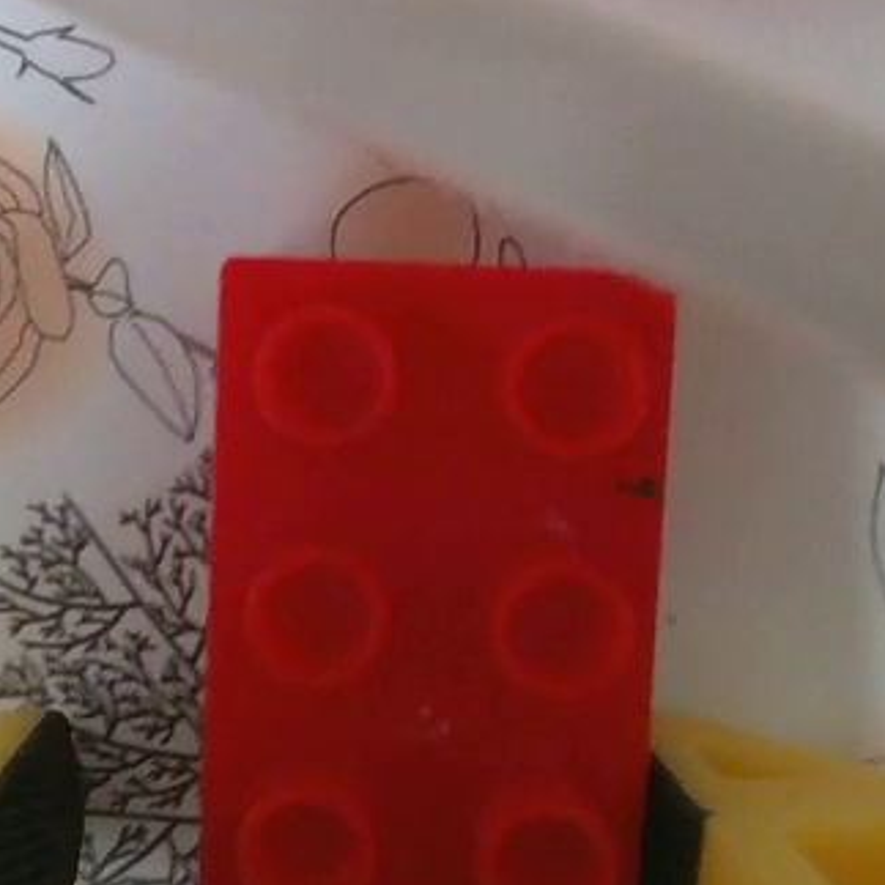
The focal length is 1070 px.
Operator: Is the red lego near [434, 535] left or right of the gripper, and by how much?
Robot: Right 0.006m
Operator: Up or down in the image to point at the red lego near [434, 535]?
A) up
B) down
Robot: A
Operator: distance camera the red lego near [434, 535]
A) 0.041m
B) 0.072m
Robot: B
